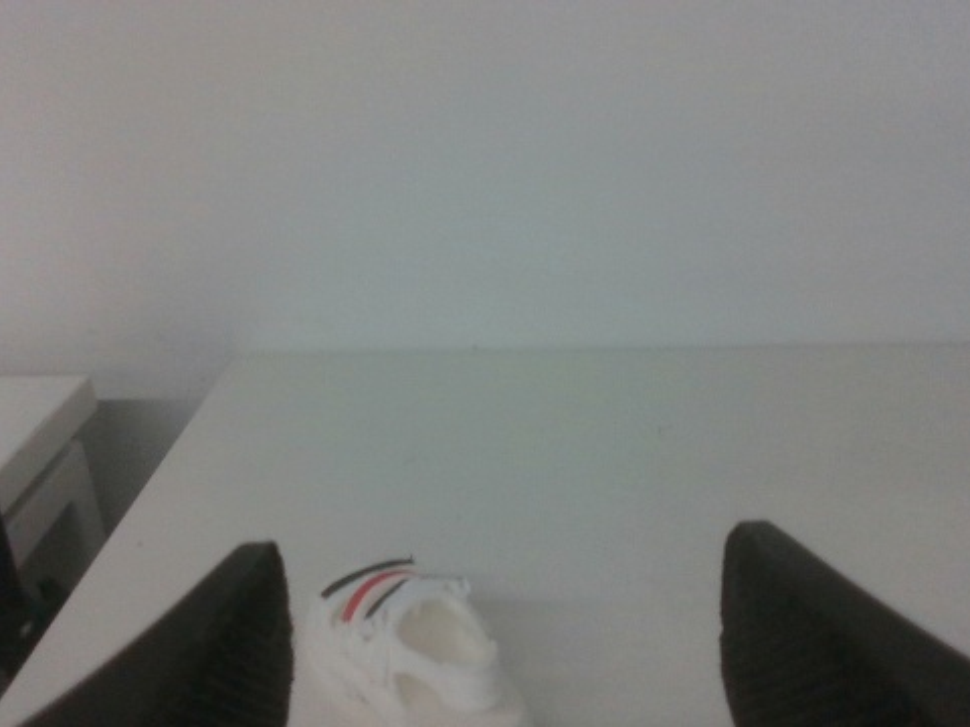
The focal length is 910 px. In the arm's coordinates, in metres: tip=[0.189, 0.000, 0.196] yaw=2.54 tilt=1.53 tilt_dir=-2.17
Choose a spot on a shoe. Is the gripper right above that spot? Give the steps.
Shoe: pixel (413, 651)
Where the gripper would land: below the image
Gap right in the image ≈ -0.029 m
Gap up in the image ≈ 0.157 m
Image right, in the arm's axes = (cos(yaw), sin(yaw)) = (cos(2.54), sin(2.54)) = (-0.824, 0.566)
Image up, in the arm's axes = (-sin(yaw), cos(yaw)) = (-0.566, -0.824)
Move = gap right * image right + gap up * image up = -0.029 * (-0.824, 0.566) + 0.157 * (-0.566, -0.824) = (-0.065, -0.146) m
Goal = tip + move = (0.189, 0.000) + (-0.065, -0.146) = (0.124, -0.146) m
Length of the move = sqrt((-0.065)^2 + (-0.146)^2) = 0.160 m
Lined up (within 0.02 m)? 0.160 >= 0.02, so no
